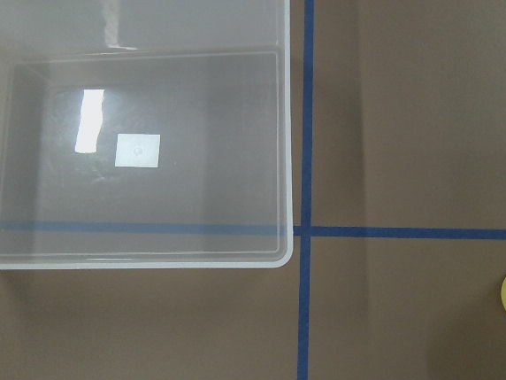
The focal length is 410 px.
* **camera range to the small white label:** 42.1 cm
* **the small white label width estimate:** 4.3 cm
